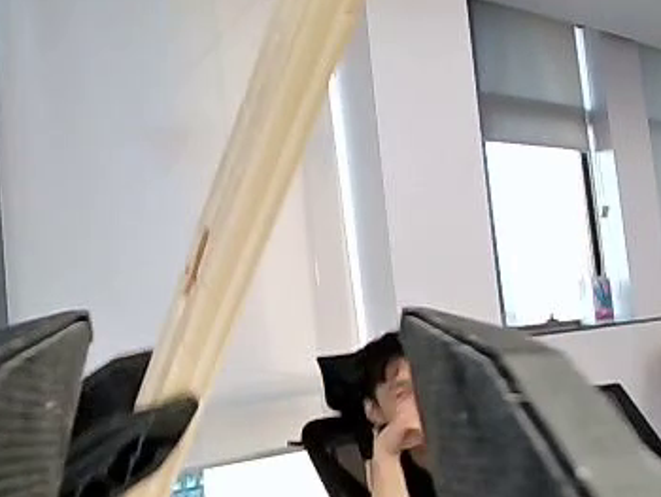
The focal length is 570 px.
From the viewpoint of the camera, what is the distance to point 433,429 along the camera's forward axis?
92mm

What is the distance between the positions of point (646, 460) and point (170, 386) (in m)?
0.184

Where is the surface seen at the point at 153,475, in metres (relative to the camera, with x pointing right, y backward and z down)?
(-0.069, -0.214, 0.090)

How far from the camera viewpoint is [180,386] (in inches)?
8.58

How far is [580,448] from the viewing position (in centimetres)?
6.3

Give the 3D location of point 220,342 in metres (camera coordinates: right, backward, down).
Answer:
(-0.044, -0.224, 0.038)

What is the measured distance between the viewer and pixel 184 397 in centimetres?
21.8

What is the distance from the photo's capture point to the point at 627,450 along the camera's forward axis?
63 mm

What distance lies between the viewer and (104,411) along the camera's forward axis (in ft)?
0.699

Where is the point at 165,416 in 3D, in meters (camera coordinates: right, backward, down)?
(-0.063, -0.211, 0.065)

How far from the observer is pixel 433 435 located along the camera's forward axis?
0.092 m

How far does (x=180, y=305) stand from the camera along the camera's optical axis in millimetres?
222

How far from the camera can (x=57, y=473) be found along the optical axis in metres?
0.081
